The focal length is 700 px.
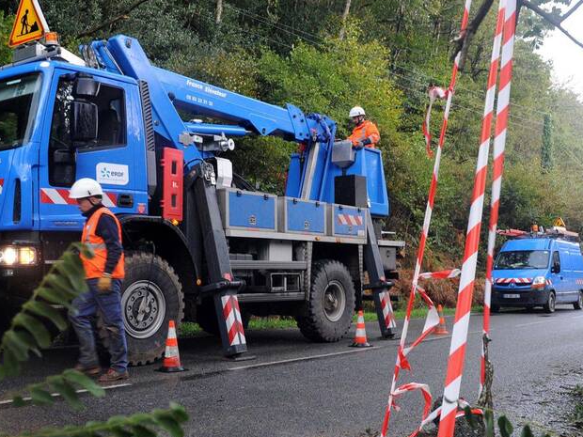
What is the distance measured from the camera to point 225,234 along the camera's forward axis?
862 centimetres

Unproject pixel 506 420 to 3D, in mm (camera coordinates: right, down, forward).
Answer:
(578, 543, 1819)

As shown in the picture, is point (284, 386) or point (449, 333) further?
point (449, 333)

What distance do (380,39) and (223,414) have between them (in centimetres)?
2716

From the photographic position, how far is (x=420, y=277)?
3.45 metres

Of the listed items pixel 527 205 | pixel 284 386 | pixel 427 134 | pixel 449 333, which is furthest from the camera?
pixel 527 205

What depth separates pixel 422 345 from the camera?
9.82 m

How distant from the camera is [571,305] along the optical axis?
901 inches

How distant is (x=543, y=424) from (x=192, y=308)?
4838mm

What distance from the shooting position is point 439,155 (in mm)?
3445

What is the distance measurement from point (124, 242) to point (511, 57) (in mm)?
5765

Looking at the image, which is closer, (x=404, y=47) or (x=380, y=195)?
(x=380, y=195)

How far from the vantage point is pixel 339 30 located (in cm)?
2426

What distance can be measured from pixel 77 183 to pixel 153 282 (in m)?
1.49

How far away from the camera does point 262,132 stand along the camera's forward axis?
10330 millimetres

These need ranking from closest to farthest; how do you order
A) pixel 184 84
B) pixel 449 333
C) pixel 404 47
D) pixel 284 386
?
pixel 284 386 < pixel 184 84 < pixel 449 333 < pixel 404 47

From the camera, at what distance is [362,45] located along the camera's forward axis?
75.8 ft

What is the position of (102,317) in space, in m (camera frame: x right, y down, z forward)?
(-1.81, 0.95, 6.79)

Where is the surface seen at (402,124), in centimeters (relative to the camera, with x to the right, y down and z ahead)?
(397, -332, 2484)

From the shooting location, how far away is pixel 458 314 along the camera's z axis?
2709 millimetres

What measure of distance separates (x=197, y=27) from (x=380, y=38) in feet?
36.6

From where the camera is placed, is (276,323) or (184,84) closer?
(184,84)

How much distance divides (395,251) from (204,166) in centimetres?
477
